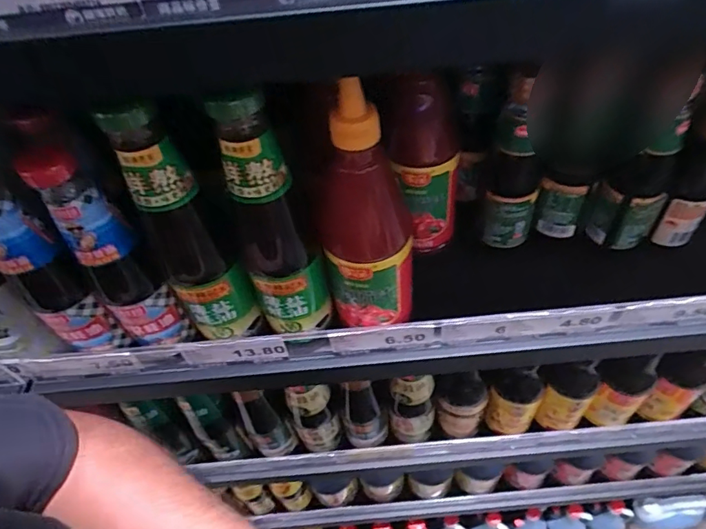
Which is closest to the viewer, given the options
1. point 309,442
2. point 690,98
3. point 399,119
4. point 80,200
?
point 80,200

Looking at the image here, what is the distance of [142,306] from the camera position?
37.2cm

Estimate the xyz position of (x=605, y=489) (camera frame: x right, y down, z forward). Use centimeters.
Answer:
(46.9, 41.8, 85.1)

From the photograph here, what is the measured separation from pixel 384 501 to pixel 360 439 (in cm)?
33.0

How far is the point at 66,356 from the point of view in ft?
1.350

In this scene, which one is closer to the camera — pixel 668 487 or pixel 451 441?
pixel 451 441

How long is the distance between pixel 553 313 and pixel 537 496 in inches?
24.75

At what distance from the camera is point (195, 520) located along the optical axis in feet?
1.064

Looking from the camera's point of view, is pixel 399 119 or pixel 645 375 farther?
pixel 645 375

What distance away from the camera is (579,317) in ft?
1.312

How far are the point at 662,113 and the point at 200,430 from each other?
56.6 cm

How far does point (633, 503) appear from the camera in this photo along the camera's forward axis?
97.4cm

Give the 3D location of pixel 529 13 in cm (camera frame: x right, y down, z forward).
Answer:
(10.7, -15.2, 28.0)

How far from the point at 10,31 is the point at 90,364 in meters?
0.303

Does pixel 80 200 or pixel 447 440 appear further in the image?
pixel 447 440

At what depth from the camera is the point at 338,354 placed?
42.8cm

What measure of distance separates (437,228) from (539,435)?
356mm

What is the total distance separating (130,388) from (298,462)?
0.963 feet

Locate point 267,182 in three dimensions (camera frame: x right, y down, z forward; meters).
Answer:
(-0.053, -0.051, 0.297)

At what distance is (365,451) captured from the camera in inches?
25.12

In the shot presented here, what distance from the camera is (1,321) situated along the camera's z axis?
15.21 inches

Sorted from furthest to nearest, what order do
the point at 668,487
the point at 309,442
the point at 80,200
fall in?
the point at 668,487 → the point at 309,442 → the point at 80,200

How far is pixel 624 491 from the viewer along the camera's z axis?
855 mm
